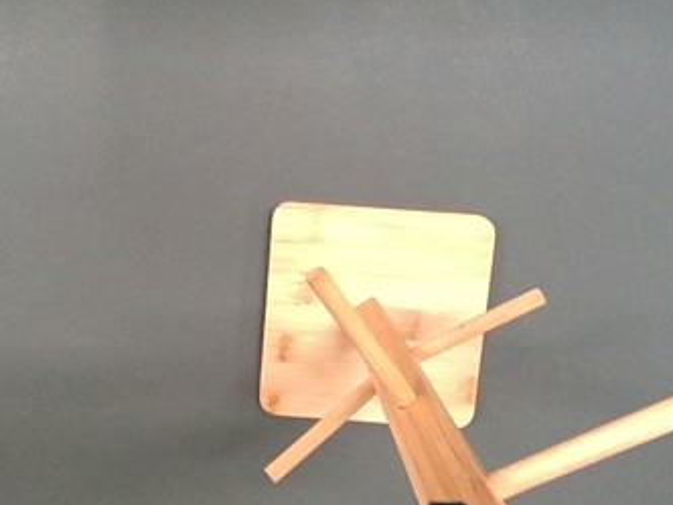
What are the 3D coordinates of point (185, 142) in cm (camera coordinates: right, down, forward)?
(-11.1, -8.0, 56.6)

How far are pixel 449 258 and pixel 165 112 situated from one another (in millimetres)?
232

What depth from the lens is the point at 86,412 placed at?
58.8cm

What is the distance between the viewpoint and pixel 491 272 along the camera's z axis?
23.39 inches

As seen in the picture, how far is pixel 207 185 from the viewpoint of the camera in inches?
22.50

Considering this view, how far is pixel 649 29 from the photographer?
0.58 meters

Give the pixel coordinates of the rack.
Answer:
(388, 351)

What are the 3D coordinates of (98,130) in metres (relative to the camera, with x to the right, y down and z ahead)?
(-0.175, -0.089, 0.559)

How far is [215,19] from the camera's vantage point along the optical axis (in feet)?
1.82

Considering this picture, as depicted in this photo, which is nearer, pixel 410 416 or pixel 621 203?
pixel 410 416

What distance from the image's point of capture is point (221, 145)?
1.865 ft

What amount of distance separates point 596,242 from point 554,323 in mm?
67

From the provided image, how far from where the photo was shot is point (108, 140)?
56.0 cm

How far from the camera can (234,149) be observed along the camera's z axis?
0.57 metres

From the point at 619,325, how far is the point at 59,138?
438mm

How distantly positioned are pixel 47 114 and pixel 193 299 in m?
0.17

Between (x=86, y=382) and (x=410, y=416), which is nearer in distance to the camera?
(x=410, y=416)
